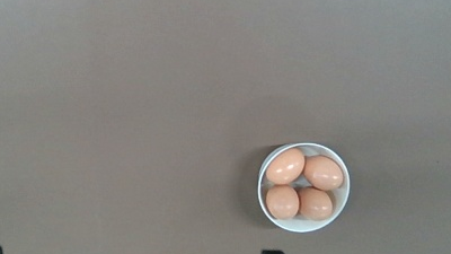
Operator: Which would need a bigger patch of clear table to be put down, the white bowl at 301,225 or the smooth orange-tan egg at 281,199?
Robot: the white bowl
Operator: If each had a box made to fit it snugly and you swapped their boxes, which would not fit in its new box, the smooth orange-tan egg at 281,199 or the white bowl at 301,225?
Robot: the white bowl
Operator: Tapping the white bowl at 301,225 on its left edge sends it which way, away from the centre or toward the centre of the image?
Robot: away from the centre
